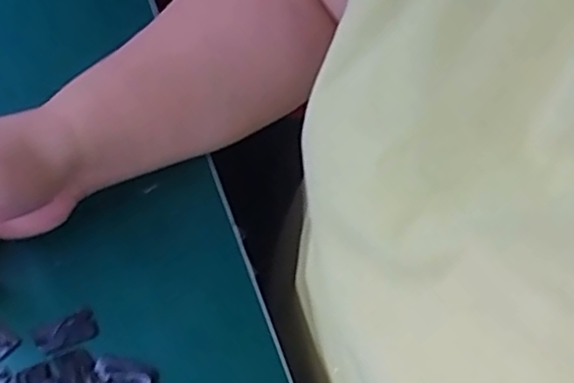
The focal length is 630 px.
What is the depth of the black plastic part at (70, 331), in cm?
35.8
